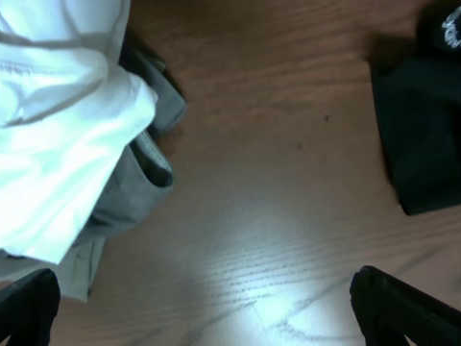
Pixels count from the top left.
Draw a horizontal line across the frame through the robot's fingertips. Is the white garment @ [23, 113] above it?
Yes
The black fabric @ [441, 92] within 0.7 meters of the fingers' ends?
Yes
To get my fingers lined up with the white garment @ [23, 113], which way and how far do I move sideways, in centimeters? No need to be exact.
Left by 11 centimeters
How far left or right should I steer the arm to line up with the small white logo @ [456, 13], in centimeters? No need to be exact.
Right by 22 centimeters
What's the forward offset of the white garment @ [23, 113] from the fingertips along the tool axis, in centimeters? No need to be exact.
Approximately 12 centimeters
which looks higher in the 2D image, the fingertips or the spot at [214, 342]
The fingertips
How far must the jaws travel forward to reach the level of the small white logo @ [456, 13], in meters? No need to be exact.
Approximately 0.23 meters
